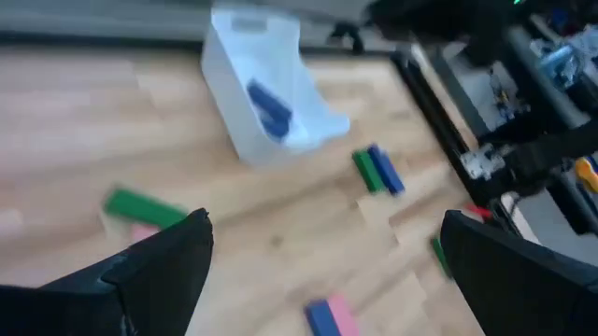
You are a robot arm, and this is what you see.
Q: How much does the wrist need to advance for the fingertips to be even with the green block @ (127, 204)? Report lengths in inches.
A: Close to 6.3 in.
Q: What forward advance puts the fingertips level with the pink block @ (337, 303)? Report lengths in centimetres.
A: Around 18.7 cm to go.
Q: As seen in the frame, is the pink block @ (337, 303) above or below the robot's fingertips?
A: The pink block @ (337, 303) appears below the robot's fingertips in the frame.
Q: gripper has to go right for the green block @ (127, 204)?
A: no
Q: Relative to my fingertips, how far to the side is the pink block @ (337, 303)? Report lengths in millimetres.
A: Probably 32 mm right.
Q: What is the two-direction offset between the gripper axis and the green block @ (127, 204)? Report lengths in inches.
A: It's 6.9 in left and 2.8 in down.
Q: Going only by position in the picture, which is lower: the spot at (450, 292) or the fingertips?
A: In the picture, the spot at (450, 292) appears lower than the fingertips.
